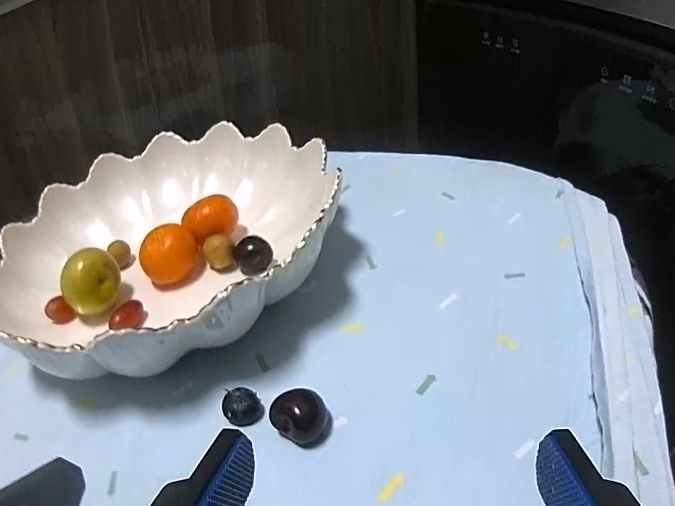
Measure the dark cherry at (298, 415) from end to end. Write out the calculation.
Real size ≈ 2.9 cm
Edge pixels: (283, 392), (317, 442)
Apparent size = √((317 - 283)² + (442 - 392)²) = 60 px
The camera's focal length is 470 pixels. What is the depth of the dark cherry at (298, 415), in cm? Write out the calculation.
Depth = focal length · real size / apparent size = 470 · 2.9 / 60 = 22.7 cm
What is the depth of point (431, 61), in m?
0.624
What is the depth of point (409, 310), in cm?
29.6
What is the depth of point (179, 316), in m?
0.293
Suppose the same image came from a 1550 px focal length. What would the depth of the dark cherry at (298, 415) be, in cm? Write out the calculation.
Depth = focal length · real size / apparent size = 1550 · 2.9 / 60 = 74.9 cm
